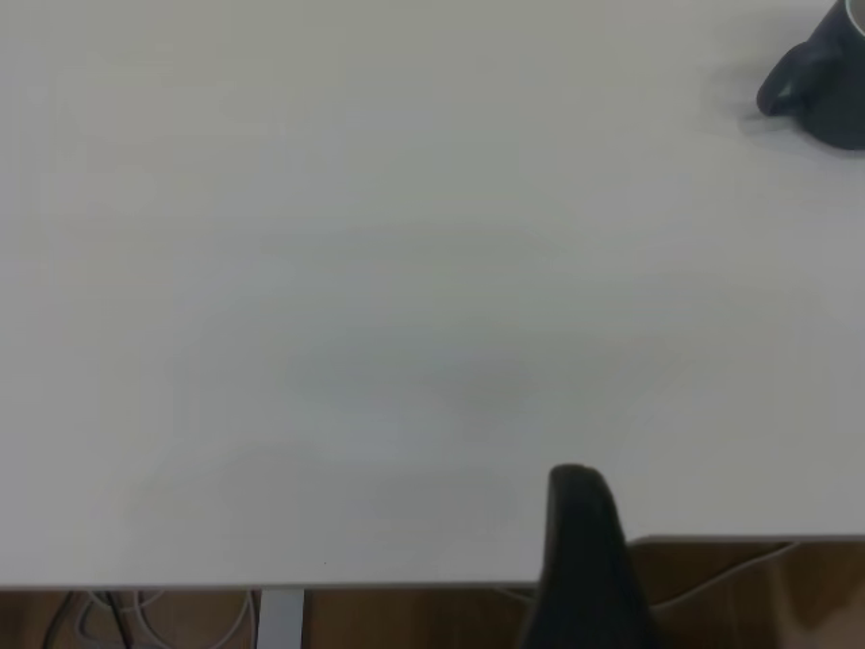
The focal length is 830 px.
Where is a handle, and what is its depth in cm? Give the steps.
Pixel: (781, 93)
Endpoints: (767, 115), (821, 42)
Size in pixels = √((821 − 767)² + (115 − 42)²) = 91 px
Real size ≈ 5.8 cm
Depth = focal length × real size ÷ size in pixels = 830 × 5.8 ÷ 91 = 52.9 cm
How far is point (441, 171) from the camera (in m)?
0.575
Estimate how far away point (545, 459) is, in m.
0.487
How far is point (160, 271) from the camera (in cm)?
53.8
